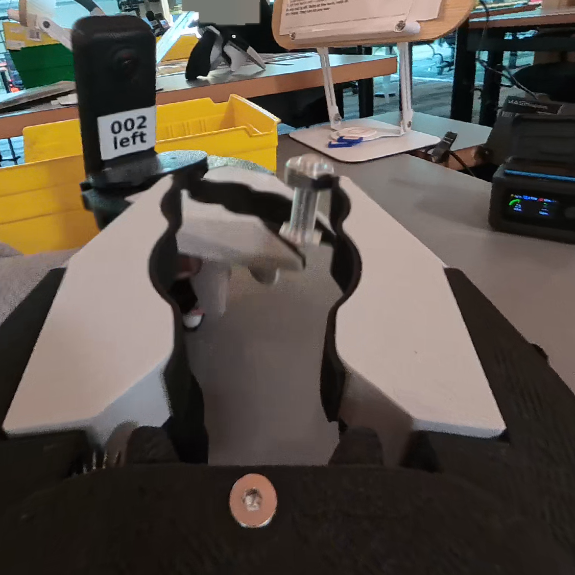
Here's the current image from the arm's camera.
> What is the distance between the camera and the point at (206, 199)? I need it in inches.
Looks like 8.4 inches.
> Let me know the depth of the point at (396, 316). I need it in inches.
The depth is 3.3 inches.
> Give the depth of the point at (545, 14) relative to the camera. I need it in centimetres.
156.5 centimetres, roughly.
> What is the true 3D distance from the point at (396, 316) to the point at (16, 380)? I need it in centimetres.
6.9 centimetres or so.
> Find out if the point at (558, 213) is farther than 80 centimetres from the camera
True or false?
False
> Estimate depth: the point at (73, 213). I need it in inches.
Depth: 14.1 inches.
